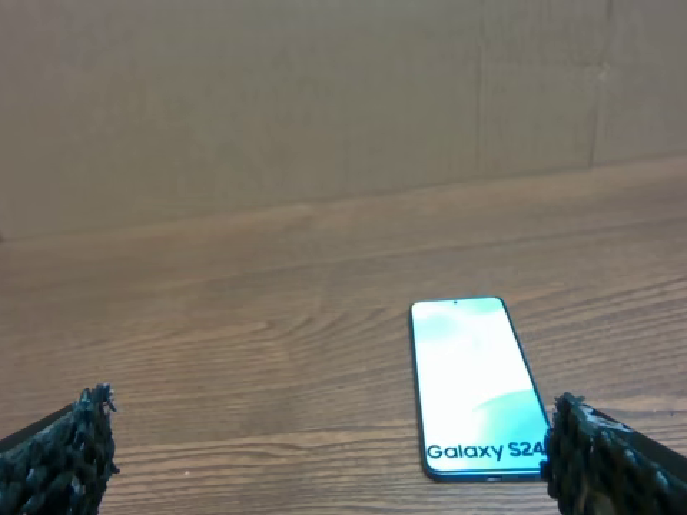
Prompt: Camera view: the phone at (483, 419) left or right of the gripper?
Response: right

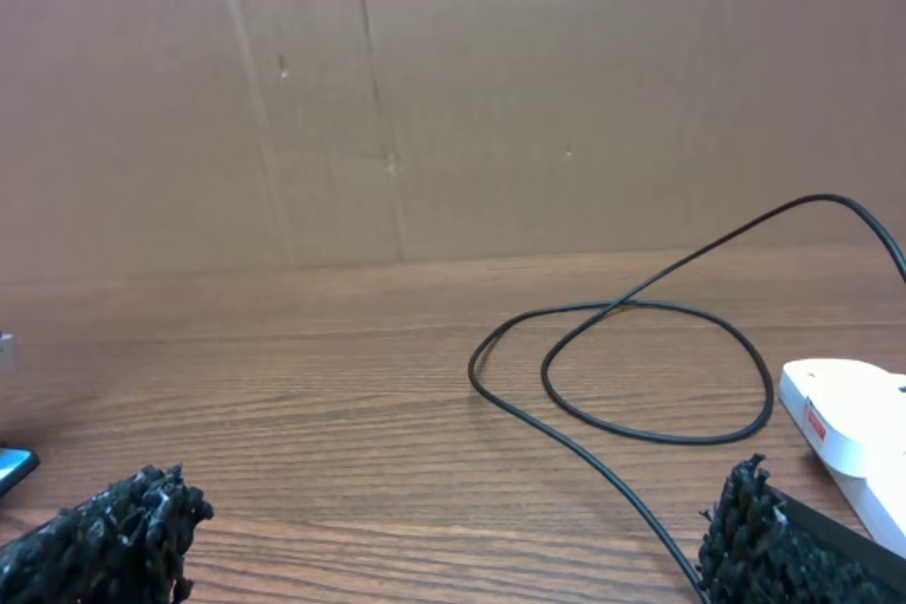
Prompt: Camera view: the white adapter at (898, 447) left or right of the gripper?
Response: right

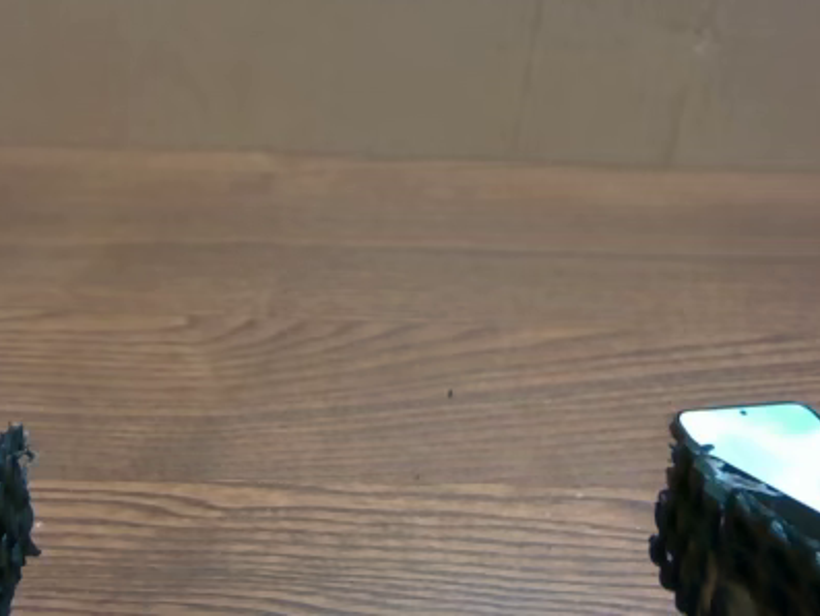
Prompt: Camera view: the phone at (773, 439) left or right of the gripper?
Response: right

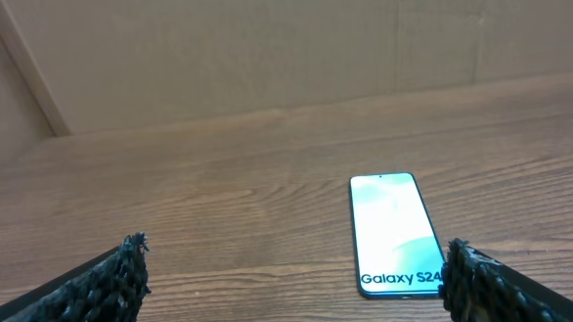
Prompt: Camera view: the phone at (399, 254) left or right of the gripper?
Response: right

